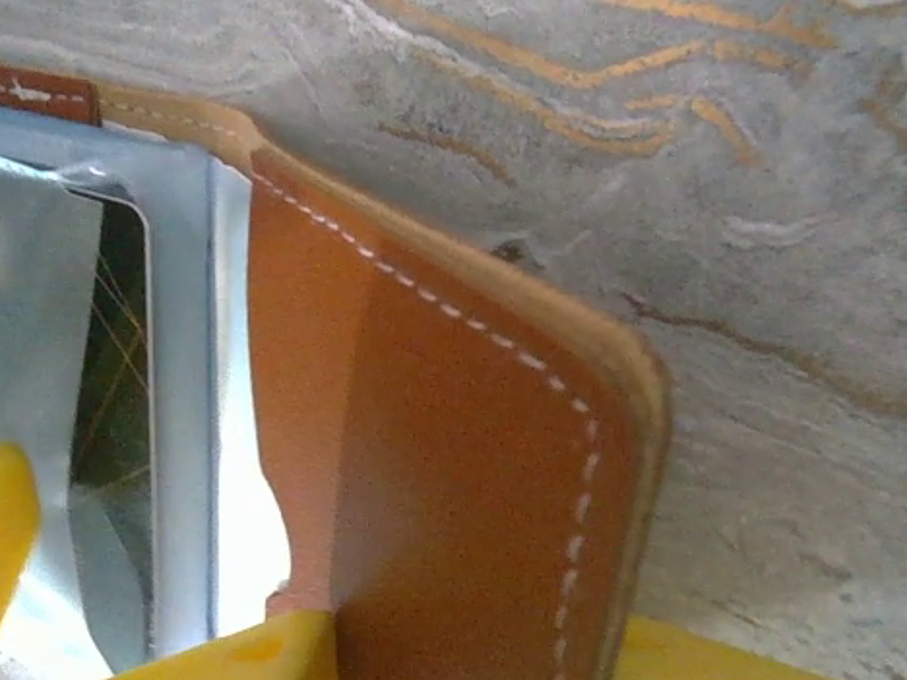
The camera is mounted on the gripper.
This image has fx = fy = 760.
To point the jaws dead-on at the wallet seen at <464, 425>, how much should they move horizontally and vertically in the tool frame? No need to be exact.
That's 0 cm to the right and 4 cm up.
